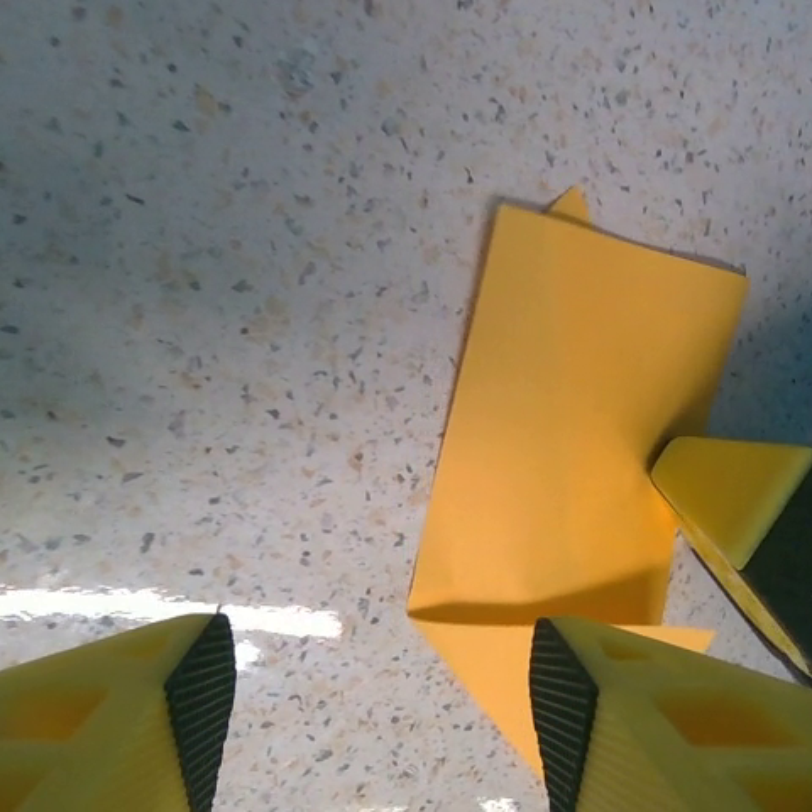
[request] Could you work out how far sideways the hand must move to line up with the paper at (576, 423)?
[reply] Compared with the fingertips, the paper at (576, 423) sits off to the side by 5.2 centimetres to the right.
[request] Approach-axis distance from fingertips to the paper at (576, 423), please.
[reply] Along where the gripper points, the separation between its tips and the paper at (576, 423) is 8.9 centimetres.
